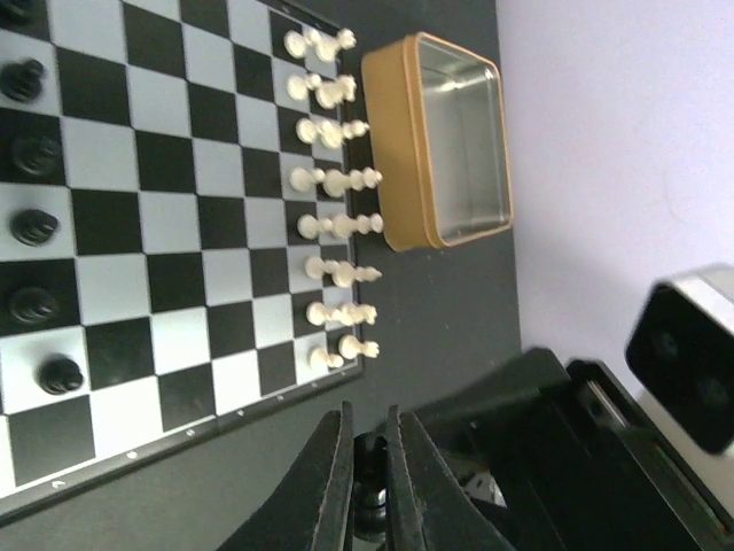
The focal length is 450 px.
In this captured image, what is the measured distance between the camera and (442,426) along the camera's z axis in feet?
0.52

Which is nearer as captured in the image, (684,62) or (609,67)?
(684,62)

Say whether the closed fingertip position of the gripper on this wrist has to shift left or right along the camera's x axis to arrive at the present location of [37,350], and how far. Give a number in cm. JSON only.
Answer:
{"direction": "left", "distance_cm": 14.3}

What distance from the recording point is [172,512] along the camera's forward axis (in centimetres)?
25.2

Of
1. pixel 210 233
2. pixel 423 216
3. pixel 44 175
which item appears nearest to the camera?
pixel 44 175

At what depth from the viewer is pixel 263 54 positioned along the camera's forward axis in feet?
0.95

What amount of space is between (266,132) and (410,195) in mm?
145

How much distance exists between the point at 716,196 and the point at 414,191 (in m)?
0.46

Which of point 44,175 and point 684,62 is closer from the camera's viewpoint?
point 44,175

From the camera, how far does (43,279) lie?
0.633 ft

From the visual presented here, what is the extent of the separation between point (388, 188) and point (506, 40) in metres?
0.47

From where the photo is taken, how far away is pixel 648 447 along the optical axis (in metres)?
0.15

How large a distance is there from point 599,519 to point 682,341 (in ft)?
0.23

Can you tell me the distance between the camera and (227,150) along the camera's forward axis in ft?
0.88

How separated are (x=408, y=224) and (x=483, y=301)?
23.8cm

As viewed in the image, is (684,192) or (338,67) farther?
(684,192)

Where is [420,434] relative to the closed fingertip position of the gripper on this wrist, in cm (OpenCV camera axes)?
(0.9, -0.5, -1.6)

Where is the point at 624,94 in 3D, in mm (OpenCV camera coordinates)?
(357, -257, 623)

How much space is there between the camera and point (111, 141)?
0.707 ft

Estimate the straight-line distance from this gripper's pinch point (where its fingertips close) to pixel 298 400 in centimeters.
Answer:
22.9

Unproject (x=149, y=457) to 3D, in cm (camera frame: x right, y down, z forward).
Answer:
(-11.2, 9.1, 22.8)

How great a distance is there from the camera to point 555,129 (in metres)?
0.68

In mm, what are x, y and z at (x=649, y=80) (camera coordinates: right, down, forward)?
(381, -268, 604)

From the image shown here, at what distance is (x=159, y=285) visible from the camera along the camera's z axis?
0.23 meters

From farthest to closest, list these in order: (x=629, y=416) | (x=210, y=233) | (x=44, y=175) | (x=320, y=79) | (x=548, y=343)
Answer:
(x=548, y=343) → (x=320, y=79) → (x=210, y=233) → (x=44, y=175) → (x=629, y=416)

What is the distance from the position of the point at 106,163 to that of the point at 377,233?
238 millimetres

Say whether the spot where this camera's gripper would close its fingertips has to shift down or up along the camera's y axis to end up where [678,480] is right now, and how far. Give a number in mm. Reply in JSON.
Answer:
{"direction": "down", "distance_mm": 32}
